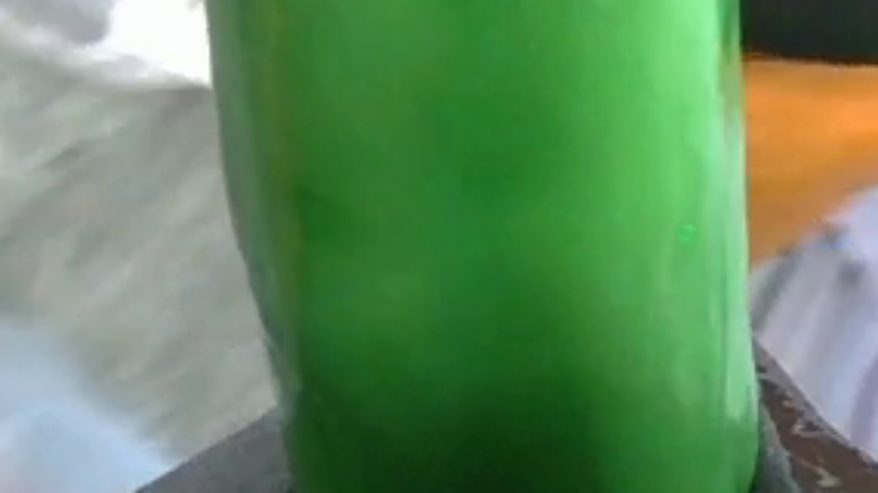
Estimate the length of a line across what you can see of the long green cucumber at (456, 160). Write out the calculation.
Physical size ≈ 3.0 cm
Opposite edges: (230, 167), (741, 153)
Size in the image = sqrt((741 - 230)^2 + (167 - 153)^2) = 511 px
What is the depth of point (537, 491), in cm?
8.0
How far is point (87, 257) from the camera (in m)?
0.388
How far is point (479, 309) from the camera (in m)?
0.075
